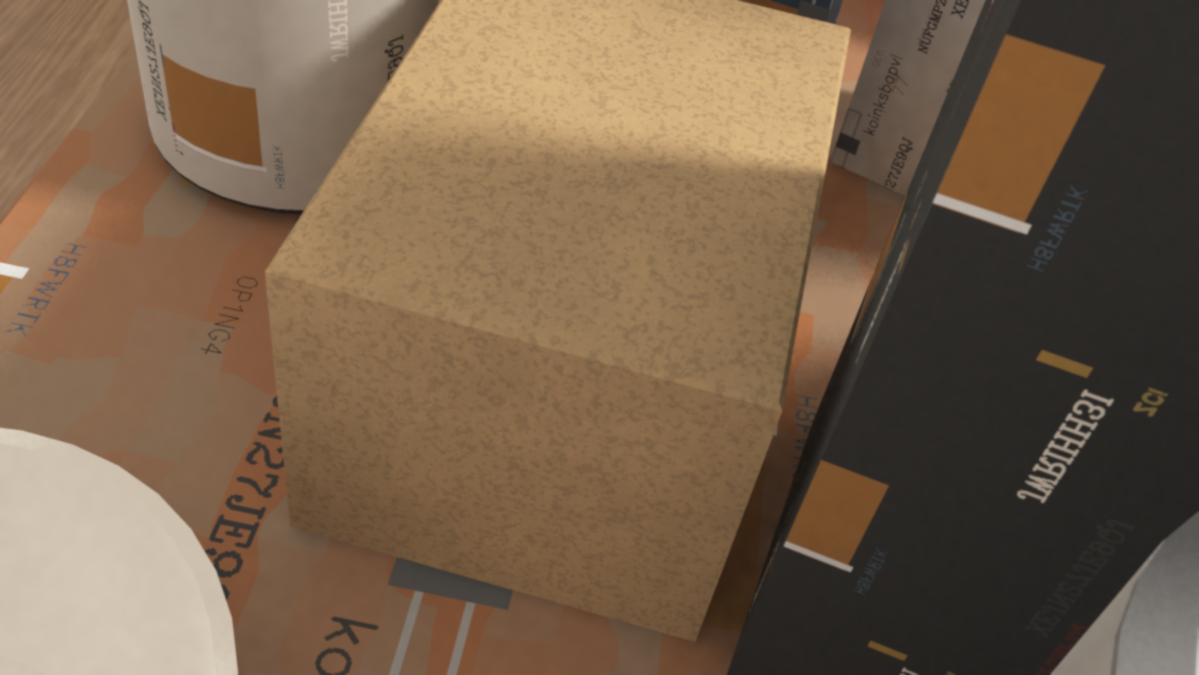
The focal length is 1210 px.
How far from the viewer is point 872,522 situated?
6.69 inches

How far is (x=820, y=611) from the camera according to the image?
7.40 inches

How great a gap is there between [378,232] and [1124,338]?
0.106 meters

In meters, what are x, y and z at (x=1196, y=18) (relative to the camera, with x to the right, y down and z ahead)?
(0.054, -0.029, 0.109)

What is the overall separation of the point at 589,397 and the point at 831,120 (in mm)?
77

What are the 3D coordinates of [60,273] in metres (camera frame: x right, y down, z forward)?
(-0.116, -0.014, 0.261)

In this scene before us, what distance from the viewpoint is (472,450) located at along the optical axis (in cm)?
19.5

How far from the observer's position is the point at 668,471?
187mm

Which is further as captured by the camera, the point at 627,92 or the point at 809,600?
the point at 627,92

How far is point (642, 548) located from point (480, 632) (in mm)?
36

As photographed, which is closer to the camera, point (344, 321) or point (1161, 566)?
point (1161, 566)

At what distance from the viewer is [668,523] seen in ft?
0.644

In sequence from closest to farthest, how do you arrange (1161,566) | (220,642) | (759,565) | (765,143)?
(1161,566) < (220,642) < (765,143) < (759,565)

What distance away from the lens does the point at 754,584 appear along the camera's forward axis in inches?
9.06

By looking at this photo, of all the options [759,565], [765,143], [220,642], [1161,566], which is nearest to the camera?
[1161,566]

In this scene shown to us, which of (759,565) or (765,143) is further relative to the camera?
(759,565)

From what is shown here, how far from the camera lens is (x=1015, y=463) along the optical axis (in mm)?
153

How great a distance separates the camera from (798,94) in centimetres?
22.4

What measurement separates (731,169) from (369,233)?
63 mm

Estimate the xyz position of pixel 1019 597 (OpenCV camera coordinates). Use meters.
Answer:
(0.059, 0.036, 0.169)

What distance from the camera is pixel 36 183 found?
0.914 feet

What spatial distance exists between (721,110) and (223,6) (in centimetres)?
10.1

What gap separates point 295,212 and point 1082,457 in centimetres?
18.8
